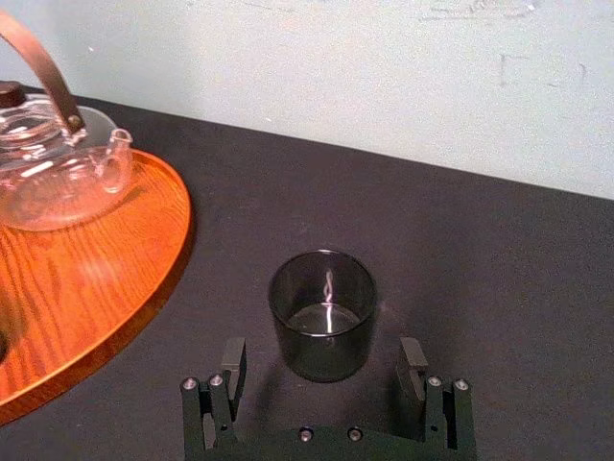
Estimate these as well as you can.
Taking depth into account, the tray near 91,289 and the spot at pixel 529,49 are 422 mm apart.
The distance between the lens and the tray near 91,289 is 308 mm.
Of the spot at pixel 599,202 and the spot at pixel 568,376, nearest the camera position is the spot at pixel 568,376.
